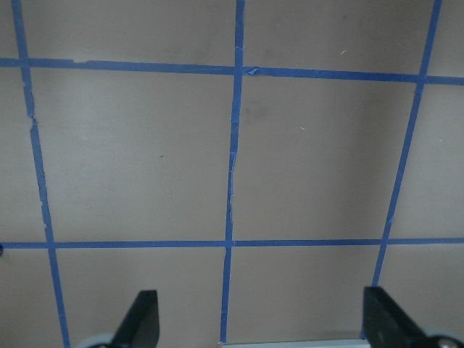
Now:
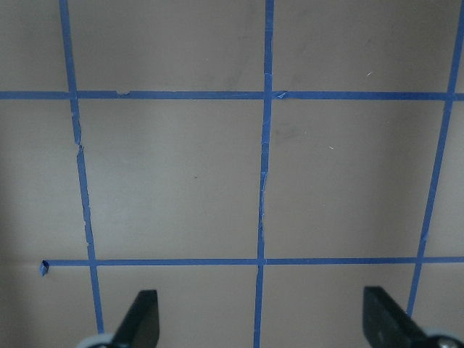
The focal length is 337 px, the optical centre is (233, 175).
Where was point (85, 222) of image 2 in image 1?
[41, 203]
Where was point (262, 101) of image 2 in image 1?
[232, 76]
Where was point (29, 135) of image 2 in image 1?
out of view
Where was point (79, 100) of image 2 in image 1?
[31, 69]
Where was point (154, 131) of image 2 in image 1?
[116, 106]
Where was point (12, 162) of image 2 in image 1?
out of view
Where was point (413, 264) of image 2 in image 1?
[378, 246]
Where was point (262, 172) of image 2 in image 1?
[232, 152]
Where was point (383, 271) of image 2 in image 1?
[349, 252]
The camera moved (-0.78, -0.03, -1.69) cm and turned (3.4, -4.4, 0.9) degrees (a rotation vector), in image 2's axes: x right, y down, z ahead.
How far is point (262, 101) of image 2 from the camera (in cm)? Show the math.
Match in image 1: (232, 76)
Lens distortion: small
Corrected for the turn = (232, 76) rotated by (-3.4, 4.4, -0.9) degrees = (256, 97)
Shift in x = 256 - 262 = -6 px, too small to triangulate
Depth ≈ 42.4 cm
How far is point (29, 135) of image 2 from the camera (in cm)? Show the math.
Match in image 1: out of view, so can't triangulate
Depth ≈ 42.8 cm
